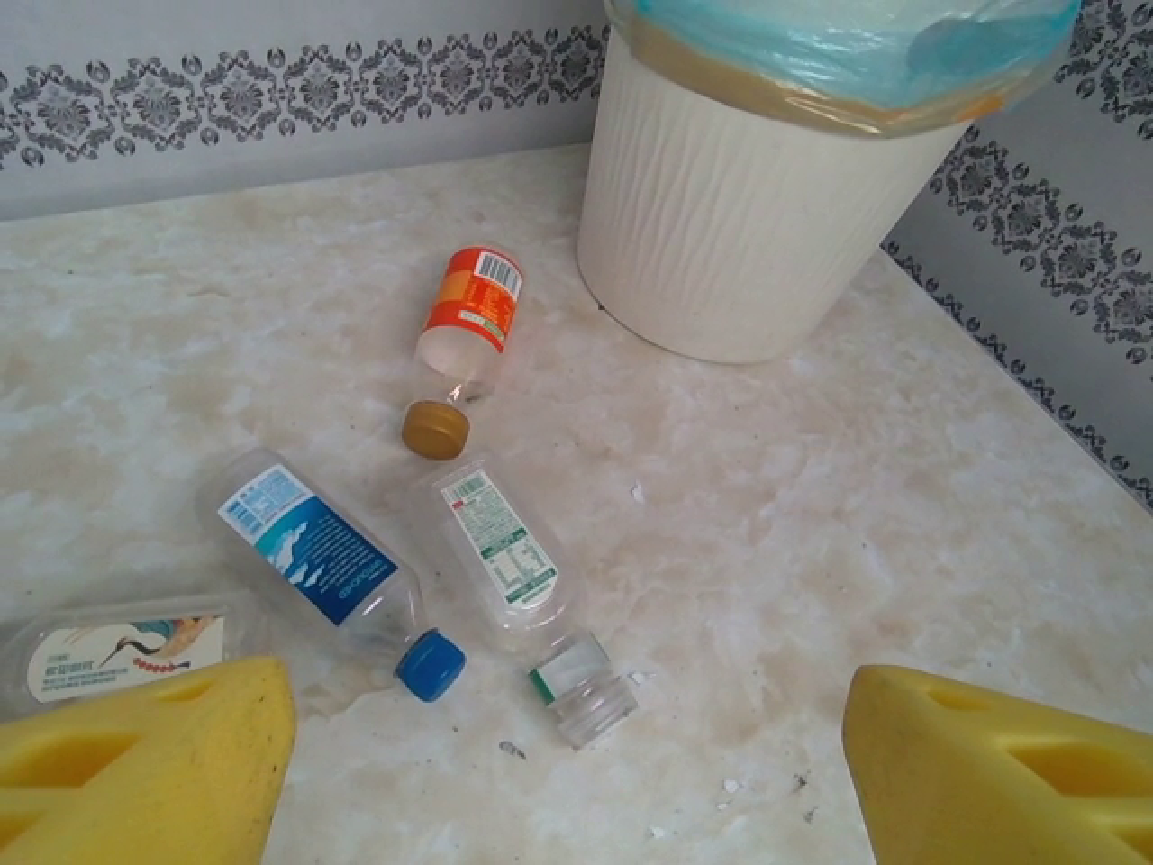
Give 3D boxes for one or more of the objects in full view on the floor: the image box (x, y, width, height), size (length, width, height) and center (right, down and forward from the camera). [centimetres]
- clear plastic bottle: [196, 449, 269, 252], [18.9, 4.7, 5.8], [-13.8, 7.2, 37.2] cm
- clear plastic bottle: [414, 454, 224, 294], [15.2, 5.8, 6.8], [-2.6, 8.9, 37.9] cm
- clear plastic bottle: [402, 245, 122, 215], [14.6, 6.0, 6.2], [-8.1, -5.1, 47.5] cm

